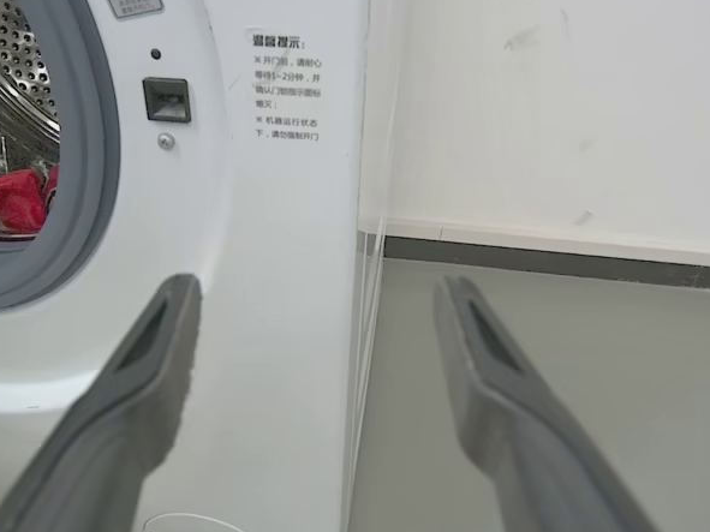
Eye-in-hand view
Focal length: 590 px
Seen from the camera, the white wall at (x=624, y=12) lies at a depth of 76 cm.
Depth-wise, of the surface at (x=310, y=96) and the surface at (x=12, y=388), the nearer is the surface at (x=310, y=96).
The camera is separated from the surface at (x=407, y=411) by 76 cm.
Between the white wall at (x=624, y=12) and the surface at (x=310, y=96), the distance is 67 cm.
